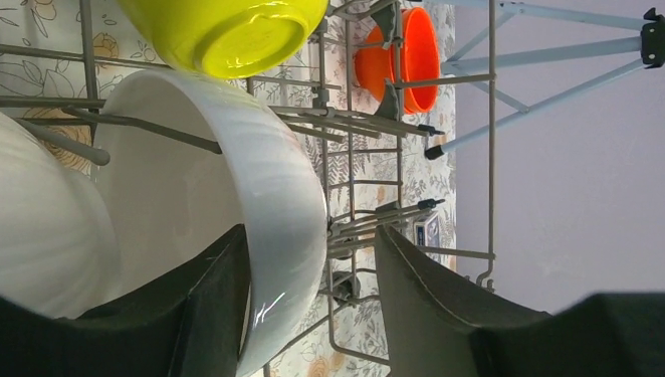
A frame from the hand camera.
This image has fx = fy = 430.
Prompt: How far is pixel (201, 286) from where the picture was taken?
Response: The camera is separated from pixel (201, 286) by 0.089 m.

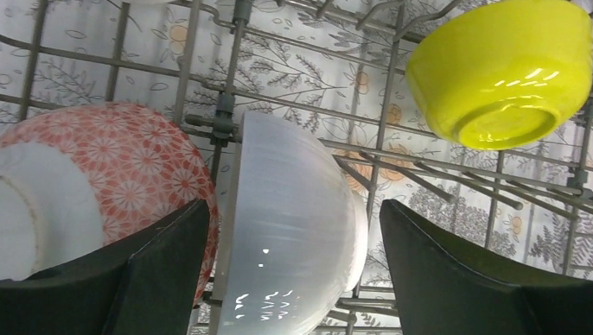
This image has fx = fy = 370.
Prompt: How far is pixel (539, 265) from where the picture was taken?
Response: The camera is separated from pixel (539, 265) by 0.354 m.

